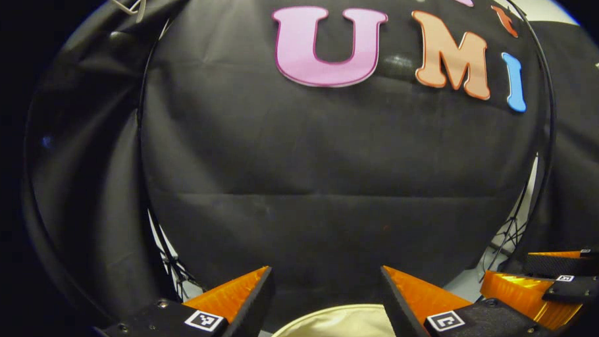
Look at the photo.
I'd like to know the distance between the point at (343,88) and the point at (300,79). Use cm. Roughly is fine. Answer in JSON. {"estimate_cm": 10}
Along the viewing direction, how far away is the point at (212,135), in cm? Roughly is fine. Answer in JSON. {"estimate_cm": 42}
Does the point at (348,178) sit beyond the 34 cm mark from the camera? Answer in JSON. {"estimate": true}
Estimate how far from the lens the point at (223,168) is. Use cm. Roughly is fine. Answer in JSON. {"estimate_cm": 43}
Need depth of the point at (343,88) from the camera. Use cm. Roughly is fine. Answer in JSON. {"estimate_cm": 43}
Depth to the point at (299,22), please. Use cm. Roughly is fine. Answer in JSON. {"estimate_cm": 40}
Tell me how far into the scene the point at (326,133) sits, measured from the camera. Use cm. Roughly is fine. Answer in JSON. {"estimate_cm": 45}
If I drew a straight line from the point at (326,133) to the point at (299,22), how long would it be, in cm? Roughly is fine. Answer in JSON. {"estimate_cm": 33}
